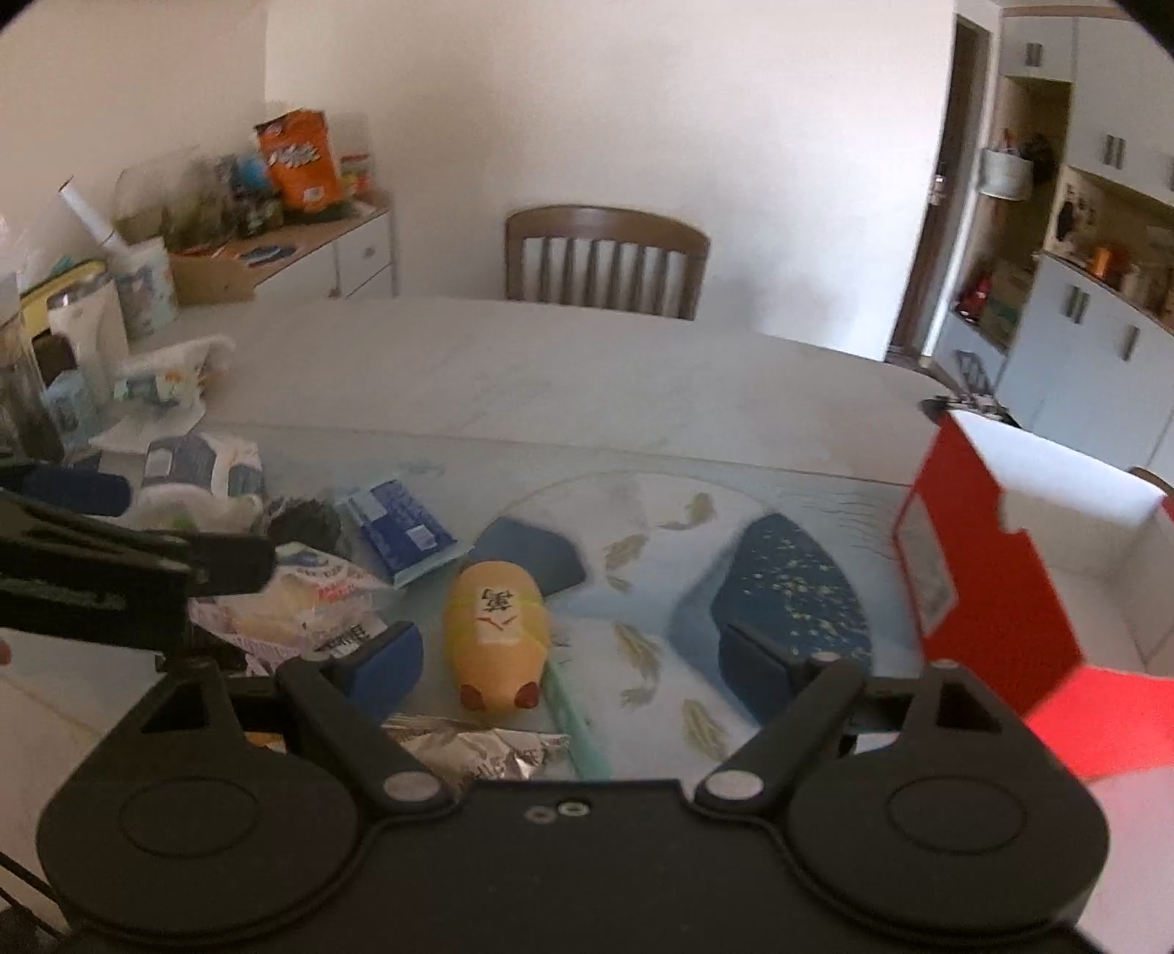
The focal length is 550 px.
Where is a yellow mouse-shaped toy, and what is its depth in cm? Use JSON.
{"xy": [495, 614], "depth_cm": 22.7}
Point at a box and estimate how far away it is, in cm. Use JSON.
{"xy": [1037, 558], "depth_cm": 18.6}
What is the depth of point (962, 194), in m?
2.019
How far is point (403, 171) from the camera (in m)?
1.060
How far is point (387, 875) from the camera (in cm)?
4.2
